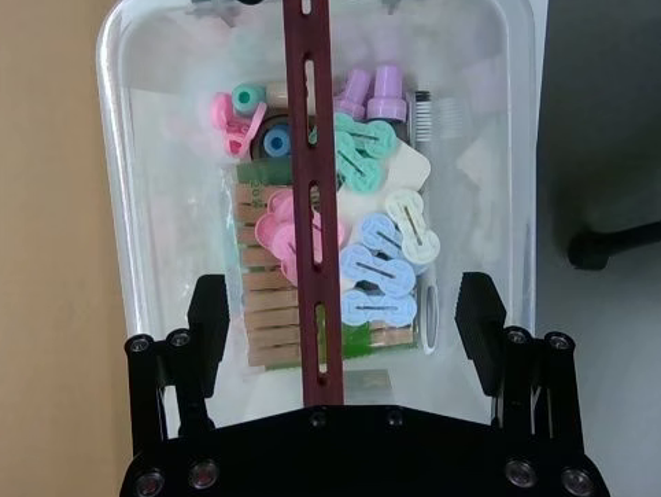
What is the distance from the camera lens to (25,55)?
1.379 feet

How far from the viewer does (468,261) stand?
39.0 centimetres

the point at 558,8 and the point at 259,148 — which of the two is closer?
the point at 259,148

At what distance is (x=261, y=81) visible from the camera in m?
0.37

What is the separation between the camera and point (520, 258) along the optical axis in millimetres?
248

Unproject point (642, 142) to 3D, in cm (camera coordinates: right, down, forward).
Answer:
(53.2, -18.2, 93.1)

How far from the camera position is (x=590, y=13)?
0.89 m

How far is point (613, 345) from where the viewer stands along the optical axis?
998mm

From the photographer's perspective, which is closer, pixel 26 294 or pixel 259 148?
pixel 259 148

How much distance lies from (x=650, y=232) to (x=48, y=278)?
0.87 metres

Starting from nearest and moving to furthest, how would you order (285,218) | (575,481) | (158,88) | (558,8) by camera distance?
(575,481) → (158,88) → (285,218) → (558,8)

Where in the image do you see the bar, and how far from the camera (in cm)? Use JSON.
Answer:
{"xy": [309, 153], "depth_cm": 21.6}

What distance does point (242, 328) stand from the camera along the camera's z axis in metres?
0.40

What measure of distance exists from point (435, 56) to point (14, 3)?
1.097ft

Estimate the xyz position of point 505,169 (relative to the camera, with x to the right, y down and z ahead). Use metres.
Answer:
(0.079, -0.036, 0.246)

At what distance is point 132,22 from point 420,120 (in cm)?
20.8

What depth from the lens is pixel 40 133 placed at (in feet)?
1.42

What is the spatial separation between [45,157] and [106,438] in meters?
0.26
